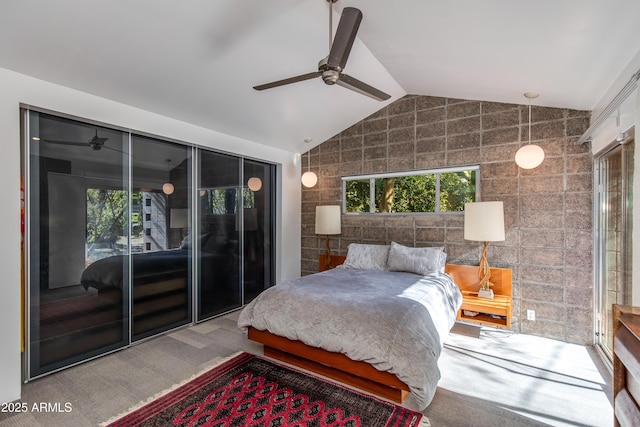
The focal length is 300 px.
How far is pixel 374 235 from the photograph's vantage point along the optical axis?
463 cm

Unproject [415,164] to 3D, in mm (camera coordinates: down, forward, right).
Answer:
(-696, 4297, 1357)

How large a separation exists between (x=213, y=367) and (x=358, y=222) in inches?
113

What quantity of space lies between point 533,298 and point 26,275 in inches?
197

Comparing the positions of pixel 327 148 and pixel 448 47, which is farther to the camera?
pixel 327 148

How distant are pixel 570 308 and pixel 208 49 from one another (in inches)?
178

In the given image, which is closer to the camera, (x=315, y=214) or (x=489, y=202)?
(x=489, y=202)

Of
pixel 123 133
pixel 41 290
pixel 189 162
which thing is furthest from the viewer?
pixel 189 162

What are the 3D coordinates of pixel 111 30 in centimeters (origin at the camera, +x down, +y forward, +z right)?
(-133, 220, -151)

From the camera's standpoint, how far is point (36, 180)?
2531mm

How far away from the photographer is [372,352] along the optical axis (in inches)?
86.6

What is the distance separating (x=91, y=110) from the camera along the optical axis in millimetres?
2791

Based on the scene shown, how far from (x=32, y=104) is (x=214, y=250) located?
7.61ft

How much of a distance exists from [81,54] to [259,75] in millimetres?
1456

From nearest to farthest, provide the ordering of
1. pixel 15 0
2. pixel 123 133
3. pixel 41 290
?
pixel 15 0 → pixel 41 290 → pixel 123 133

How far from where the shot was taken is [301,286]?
3.05 metres

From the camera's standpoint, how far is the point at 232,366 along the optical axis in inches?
107

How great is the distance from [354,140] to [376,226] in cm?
142

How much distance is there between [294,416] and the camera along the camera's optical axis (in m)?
2.05

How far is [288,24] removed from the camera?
2.55m

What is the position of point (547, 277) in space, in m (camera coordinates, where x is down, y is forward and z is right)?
(0.73, 3.44, 2.59)

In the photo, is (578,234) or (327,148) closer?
(578,234)

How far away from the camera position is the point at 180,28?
2.33 m
